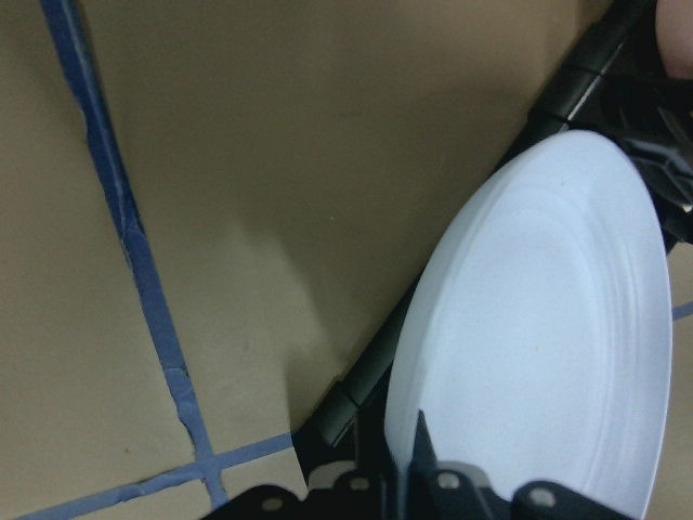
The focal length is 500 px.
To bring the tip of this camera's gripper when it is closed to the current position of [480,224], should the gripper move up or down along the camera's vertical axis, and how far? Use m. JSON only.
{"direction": "up", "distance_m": 0.068}

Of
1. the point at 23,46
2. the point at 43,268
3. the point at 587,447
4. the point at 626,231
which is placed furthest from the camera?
the point at 587,447

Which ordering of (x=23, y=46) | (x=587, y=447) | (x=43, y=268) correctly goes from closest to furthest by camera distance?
(x=23, y=46)
(x=43, y=268)
(x=587, y=447)

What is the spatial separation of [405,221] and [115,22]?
13.6 cm

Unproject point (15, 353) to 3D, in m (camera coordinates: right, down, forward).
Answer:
(-0.131, 0.036, 0.196)

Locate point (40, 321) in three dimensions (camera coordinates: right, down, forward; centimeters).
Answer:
(-12.0, 2.3, 19.5)

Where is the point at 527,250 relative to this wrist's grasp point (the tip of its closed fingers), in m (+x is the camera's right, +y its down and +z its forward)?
(0.056, -0.062, 0.032)

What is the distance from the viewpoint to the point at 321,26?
0.190m

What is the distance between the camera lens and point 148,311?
20.7cm

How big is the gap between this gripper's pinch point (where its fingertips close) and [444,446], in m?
0.036

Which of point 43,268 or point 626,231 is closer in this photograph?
point 43,268

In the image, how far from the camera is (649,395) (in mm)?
238

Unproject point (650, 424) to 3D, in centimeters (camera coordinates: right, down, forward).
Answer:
(14.2, 7.7, 23.7)

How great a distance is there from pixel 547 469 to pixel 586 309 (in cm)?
7.4

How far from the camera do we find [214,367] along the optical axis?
225mm

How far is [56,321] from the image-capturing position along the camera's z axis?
196mm

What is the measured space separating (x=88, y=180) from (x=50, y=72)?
0.038 m

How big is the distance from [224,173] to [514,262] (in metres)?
0.118

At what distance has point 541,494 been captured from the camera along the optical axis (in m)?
0.105

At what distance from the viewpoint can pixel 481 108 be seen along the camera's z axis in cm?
22.3

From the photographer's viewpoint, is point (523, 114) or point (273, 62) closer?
point (273, 62)

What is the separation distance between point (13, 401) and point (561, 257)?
0.751ft

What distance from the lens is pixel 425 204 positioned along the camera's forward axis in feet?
0.756

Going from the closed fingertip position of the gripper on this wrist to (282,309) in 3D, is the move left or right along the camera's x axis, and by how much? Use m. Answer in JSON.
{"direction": "left", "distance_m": 0.043}

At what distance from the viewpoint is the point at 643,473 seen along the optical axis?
0.766 ft

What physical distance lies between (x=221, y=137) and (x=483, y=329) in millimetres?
124

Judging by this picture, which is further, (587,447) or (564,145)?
(587,447)
